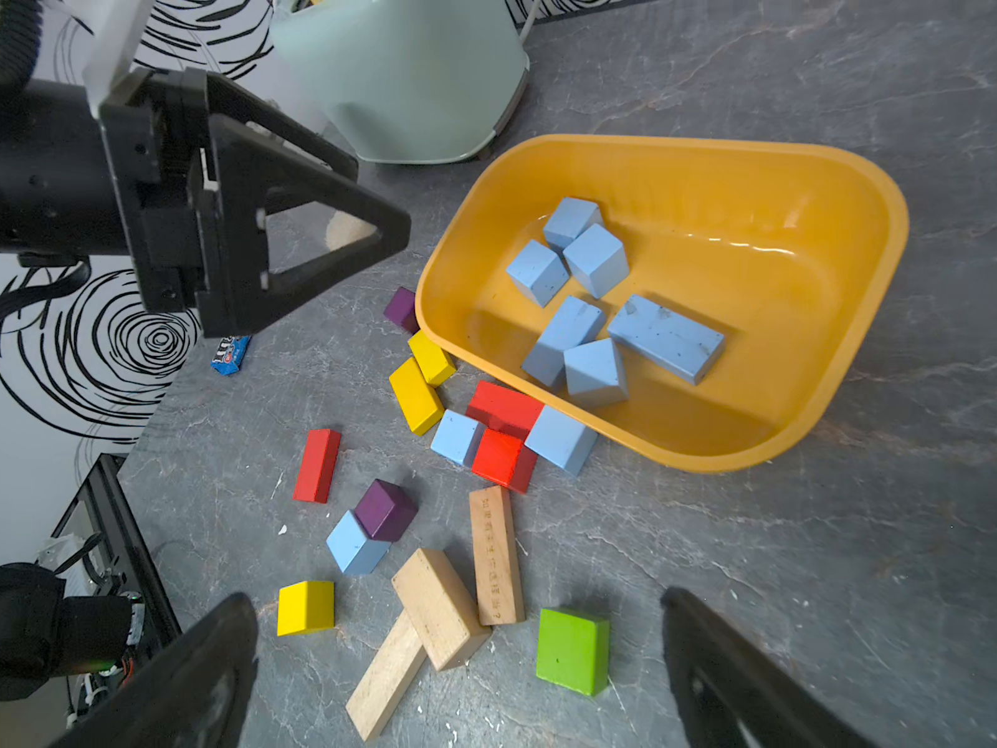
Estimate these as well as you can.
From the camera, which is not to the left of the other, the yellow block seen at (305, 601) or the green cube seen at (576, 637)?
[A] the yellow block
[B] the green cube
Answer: [B]
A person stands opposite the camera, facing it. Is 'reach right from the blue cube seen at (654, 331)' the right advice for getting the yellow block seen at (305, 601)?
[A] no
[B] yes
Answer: [B]
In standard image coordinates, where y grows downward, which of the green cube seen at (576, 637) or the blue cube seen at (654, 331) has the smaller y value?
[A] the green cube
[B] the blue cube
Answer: [B]
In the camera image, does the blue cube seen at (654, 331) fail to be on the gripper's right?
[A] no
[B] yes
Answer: [A]
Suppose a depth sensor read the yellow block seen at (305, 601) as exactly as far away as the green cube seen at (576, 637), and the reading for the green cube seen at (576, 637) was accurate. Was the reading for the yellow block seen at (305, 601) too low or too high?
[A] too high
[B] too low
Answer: [B]
